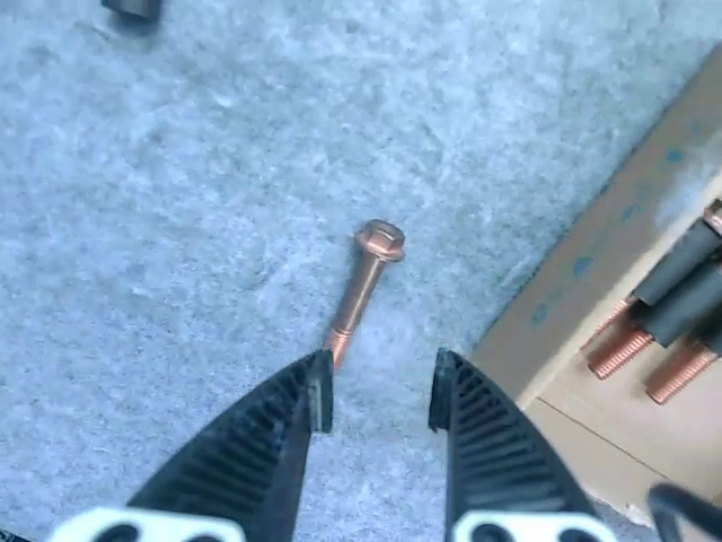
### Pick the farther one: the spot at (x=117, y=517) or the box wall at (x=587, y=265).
The box wall at (x=587, y=265).

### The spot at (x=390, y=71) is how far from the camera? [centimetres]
About 18.2 centimetres.

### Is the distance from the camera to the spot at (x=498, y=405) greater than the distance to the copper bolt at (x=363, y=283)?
Nope.

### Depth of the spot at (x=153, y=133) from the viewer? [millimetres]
About 189 millimetres.

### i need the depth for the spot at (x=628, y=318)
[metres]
About 0.210 metres.

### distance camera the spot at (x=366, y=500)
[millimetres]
About 247 millimetres.

